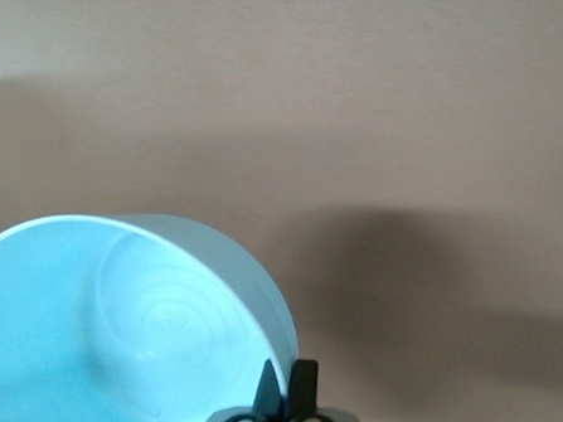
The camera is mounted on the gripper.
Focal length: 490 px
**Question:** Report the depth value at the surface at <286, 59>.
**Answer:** Its depth is about 24.6 cm.

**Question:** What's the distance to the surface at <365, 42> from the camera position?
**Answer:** It's 22.3 cm away.

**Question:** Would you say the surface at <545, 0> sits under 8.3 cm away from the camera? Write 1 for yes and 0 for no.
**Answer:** 0

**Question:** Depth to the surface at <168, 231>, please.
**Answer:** Maybe 14.8 cm.

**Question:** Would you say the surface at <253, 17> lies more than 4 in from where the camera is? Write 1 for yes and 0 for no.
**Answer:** 1

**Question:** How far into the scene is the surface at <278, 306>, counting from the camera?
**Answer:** Looks like 15.6 cm.

